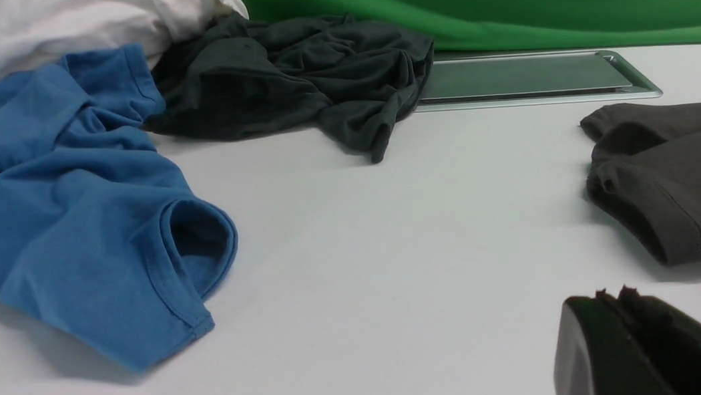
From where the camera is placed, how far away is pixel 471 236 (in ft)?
1.256

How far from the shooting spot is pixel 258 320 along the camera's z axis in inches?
13.05

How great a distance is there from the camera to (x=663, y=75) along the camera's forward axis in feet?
1.905

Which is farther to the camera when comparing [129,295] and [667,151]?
[667,151]

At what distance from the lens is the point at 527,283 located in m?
0.344

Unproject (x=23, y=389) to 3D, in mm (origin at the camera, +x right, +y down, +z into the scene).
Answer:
(-158, 93, 302)

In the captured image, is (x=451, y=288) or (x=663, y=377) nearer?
(x=663, y=377)

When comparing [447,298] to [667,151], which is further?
[667,151]

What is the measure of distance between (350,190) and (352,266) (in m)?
0.084

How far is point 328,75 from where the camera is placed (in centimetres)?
51.4

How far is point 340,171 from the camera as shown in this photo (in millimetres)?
457

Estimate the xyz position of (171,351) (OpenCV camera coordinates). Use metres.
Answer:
(-0.089, 0.077, 0.308)

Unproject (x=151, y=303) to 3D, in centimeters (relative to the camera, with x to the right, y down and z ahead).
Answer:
(-10.2, 5.5, 31.9)

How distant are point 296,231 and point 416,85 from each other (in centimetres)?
21.1

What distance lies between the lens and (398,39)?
54.3 centimetres

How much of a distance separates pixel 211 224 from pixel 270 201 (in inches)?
2.60

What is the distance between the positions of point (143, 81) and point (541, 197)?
0.315 meters

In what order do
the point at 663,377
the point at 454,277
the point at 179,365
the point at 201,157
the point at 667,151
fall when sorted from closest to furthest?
1. the point at 663,377
2. the point at 179,365
3. the point at 454,277
4. the point at 667,151
5. the point at 201,157

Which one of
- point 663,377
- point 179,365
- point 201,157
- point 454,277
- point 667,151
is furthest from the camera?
point 201,157

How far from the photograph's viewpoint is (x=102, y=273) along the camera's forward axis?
32.5cm

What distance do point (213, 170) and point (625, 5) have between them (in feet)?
1.515

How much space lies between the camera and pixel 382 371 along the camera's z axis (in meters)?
0.298

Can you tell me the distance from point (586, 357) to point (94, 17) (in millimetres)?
485
